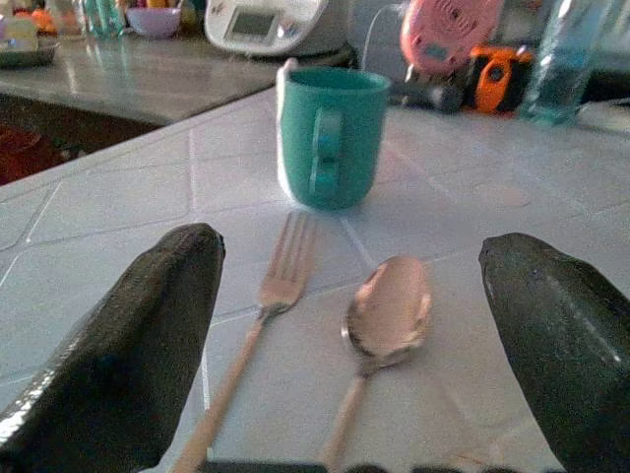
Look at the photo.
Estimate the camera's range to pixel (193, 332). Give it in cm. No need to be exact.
It's roughly 8 centimetres from the lens.
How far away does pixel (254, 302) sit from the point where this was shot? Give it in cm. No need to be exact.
22 centimetres.
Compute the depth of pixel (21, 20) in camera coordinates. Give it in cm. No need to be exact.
About 86 centimetres.
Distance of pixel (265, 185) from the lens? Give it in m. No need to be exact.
That's 0.34 metres.
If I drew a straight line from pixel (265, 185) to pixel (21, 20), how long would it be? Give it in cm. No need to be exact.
The distance is about 88 centimetres.
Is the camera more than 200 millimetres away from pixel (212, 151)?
Yes
